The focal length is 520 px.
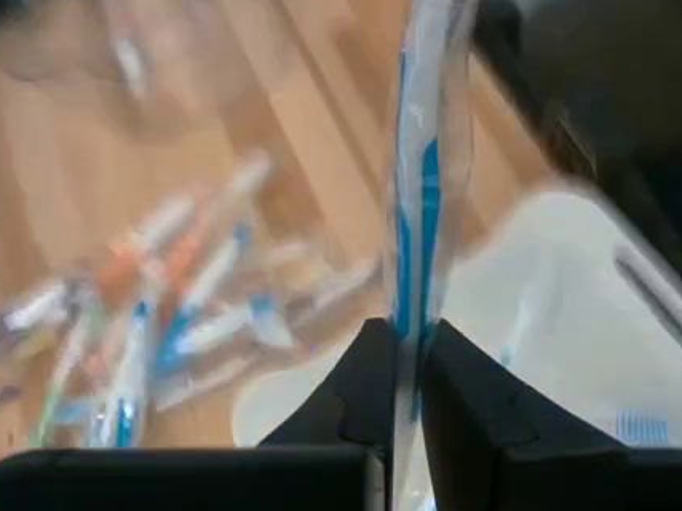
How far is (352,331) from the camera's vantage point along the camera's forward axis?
1.059ft

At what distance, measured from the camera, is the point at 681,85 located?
1.003ft

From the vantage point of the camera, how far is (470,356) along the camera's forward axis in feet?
0.28

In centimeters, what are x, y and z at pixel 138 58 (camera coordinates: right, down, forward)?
(-17.2, -16.7, 44.4)

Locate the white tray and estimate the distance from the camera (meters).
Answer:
[570,329], 0.280 meters

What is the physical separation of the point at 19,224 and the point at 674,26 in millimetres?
506

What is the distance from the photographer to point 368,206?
0.34 meters

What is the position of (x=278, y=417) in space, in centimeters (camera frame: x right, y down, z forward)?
(-3.8, 10.0, 32.2)

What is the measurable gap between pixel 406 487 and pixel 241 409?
11.5 cm

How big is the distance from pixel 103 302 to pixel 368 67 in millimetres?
258

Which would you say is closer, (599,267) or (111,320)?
(599,267)

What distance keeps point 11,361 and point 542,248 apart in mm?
386

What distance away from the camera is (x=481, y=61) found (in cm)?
34.5

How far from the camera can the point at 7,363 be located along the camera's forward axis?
398 mm

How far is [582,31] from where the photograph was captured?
0.33 m

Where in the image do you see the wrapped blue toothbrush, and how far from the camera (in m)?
[406, 332], 0.097 m

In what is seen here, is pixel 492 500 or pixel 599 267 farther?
pixel 599 267

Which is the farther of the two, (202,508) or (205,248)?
(205,248)

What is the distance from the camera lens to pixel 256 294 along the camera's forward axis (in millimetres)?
349
